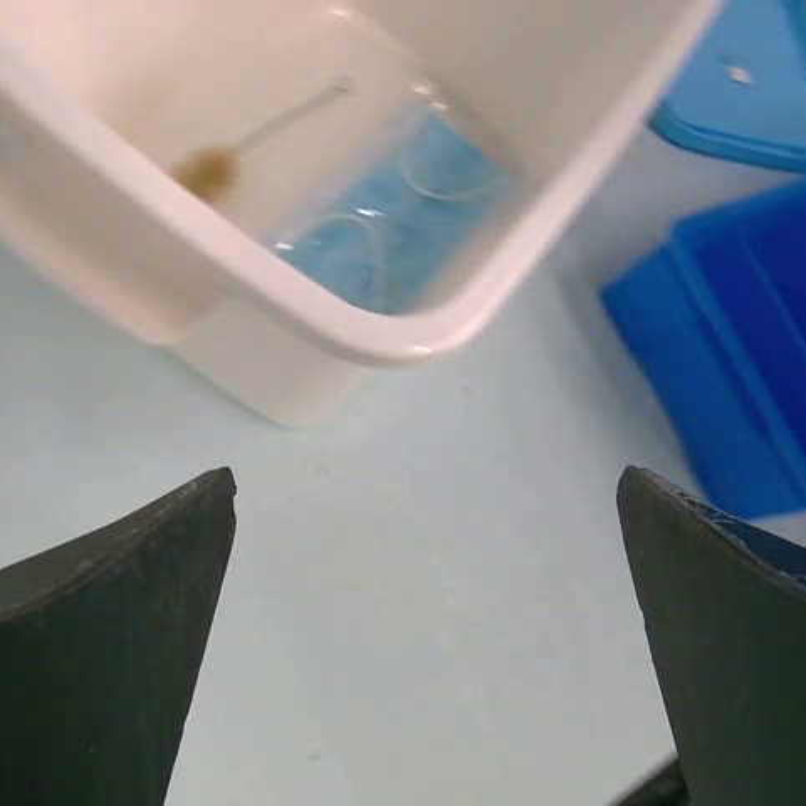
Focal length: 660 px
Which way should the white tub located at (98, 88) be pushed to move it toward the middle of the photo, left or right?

right

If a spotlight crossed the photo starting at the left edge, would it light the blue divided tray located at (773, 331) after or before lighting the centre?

after

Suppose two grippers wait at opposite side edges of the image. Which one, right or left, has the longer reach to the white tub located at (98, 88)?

right

